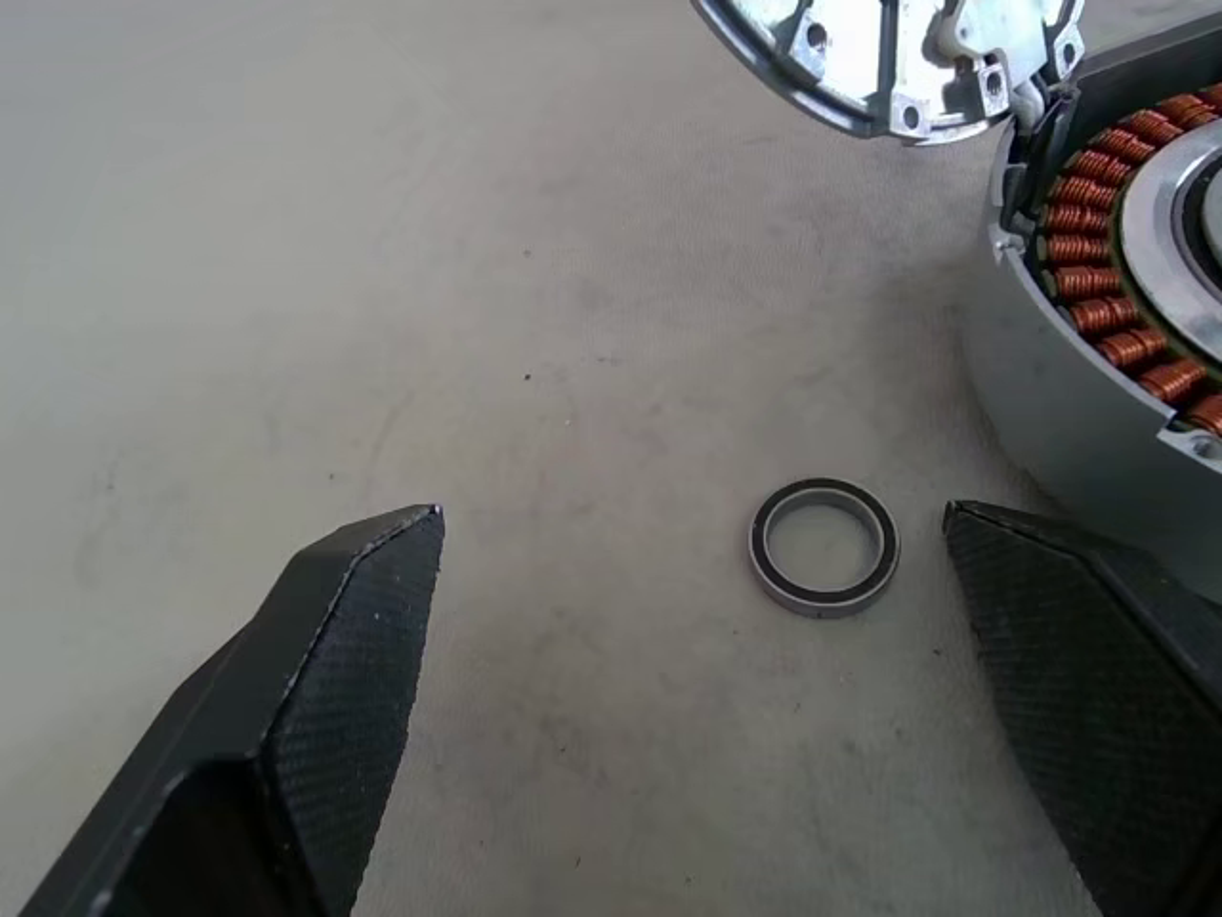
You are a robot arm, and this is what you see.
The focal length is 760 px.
<question>If the robot was trying to centre the washer near (825, 491), did its aim overshoot to the left?</question>
<answer>yes</answer>
<question>To push the washer near (825, 491) off the nearer of the photo's left and right edges, which side of it do I poke, left or right?</question>
<answer>left</answer>
<question>If I poke the lid on its right side, will it slide toward the centre of the photo?</question>
<answer>yes</answer>
<question>If y grows downward from the top of the photo, does the washer near (825, 491) have a bigger y than the lid?</question>
<answer>yes</answer>
